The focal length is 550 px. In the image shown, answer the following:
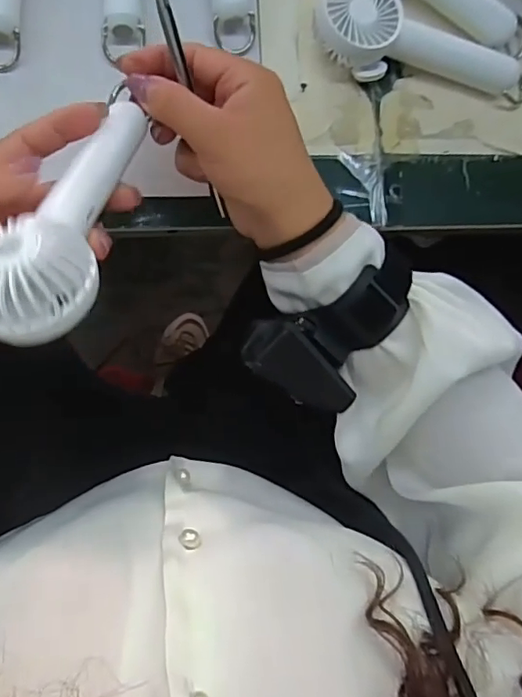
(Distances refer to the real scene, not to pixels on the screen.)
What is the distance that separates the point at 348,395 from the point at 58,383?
1.570 ft

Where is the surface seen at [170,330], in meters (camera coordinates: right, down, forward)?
(-0.155, -0.031, 0.902)

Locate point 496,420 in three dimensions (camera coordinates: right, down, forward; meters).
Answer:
(0.128, 0.039, 0.325)

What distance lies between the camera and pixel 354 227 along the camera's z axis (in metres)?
0.296

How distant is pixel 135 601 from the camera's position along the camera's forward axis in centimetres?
23.1

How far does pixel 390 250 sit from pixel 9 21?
28.1 cm

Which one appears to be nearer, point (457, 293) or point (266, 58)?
point (457, 293)

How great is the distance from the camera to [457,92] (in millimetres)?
409

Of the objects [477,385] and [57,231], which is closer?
[57,231]

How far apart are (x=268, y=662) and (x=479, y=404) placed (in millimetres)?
185

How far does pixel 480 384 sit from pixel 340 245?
0.116m

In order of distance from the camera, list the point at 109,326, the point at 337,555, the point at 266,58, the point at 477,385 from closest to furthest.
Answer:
the point at 337,555 → the point at 477,385 → the point at 266,58 → the point at 109,326

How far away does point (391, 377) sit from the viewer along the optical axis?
0.313 m

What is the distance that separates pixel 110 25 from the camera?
1.118 feet

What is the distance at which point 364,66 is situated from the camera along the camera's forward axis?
38.2 cm

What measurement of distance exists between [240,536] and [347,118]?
28.8 centimetres

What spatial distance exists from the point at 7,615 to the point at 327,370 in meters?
0.195

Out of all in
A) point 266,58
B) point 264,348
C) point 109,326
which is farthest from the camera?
point 109,326

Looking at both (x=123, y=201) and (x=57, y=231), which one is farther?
(x=123, y=201)

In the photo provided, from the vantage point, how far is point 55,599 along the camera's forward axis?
21.6 centimetres

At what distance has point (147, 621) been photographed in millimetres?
227

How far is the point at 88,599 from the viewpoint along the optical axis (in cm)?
22.3

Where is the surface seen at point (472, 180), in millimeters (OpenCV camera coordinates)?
(148, -121, 408)
